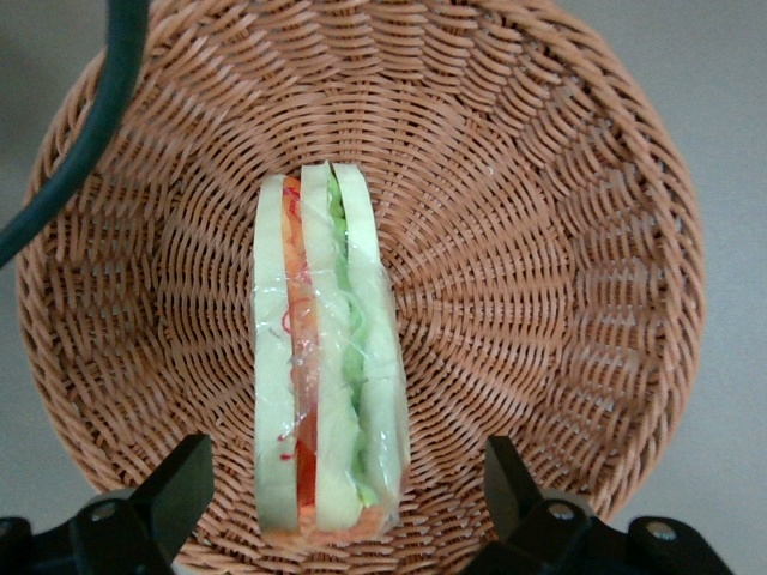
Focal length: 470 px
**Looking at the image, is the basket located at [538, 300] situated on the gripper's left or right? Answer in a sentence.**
For alignment with the basket located at [538, 300], the direction of travel is right.

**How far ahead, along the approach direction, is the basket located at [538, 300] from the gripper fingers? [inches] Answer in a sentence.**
The basket located at [538, 300] lies ahead of the gripper tips, along the gripper axis, by 3.0 inches.

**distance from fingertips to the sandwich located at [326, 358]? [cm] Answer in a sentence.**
The gap from the gripper tips to the sandwich located at [326, 358] is around 3.4 centimetres.

